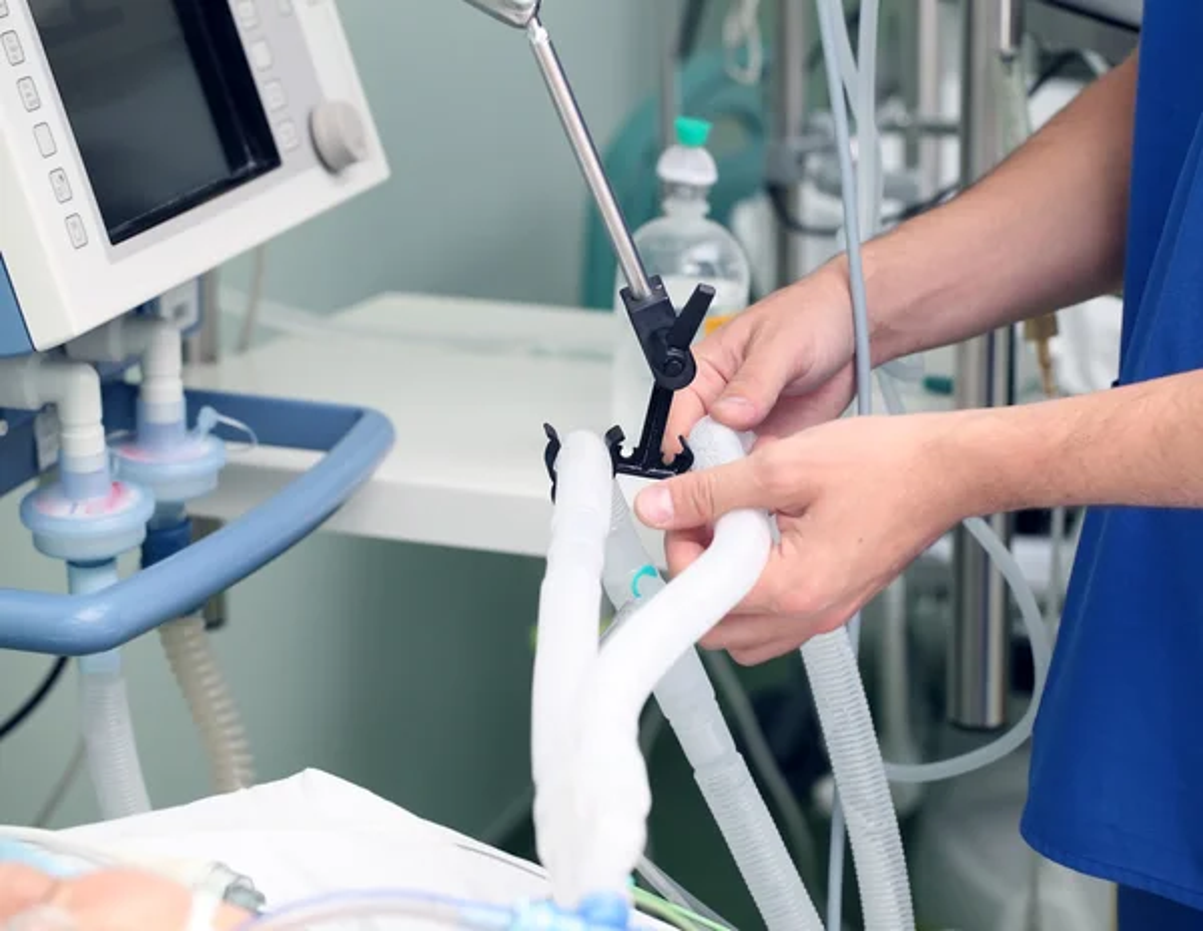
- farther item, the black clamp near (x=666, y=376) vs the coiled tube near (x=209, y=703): the coiled tube
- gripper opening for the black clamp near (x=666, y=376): 0.07 m
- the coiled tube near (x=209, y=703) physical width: 0.03 m
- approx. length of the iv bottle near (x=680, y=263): 0.22 m
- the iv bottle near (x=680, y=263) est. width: 0.08 m
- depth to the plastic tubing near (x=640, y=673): 1.02 m
